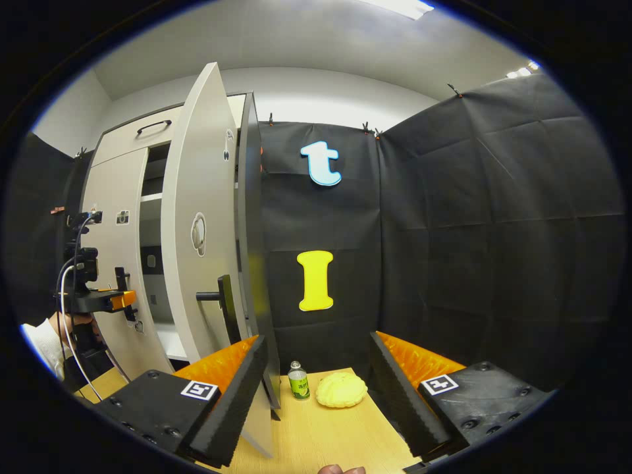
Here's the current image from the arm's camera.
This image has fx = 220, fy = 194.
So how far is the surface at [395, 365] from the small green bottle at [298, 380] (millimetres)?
About 557 millimetres
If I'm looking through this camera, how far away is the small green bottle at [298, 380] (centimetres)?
About 47.6 centimetres
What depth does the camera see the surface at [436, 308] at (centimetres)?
About 68.1 centimetres
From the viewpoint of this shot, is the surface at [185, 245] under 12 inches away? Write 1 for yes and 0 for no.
1
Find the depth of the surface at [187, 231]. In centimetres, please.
About 16.7 centimetres
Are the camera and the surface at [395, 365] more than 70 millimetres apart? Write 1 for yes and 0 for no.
1
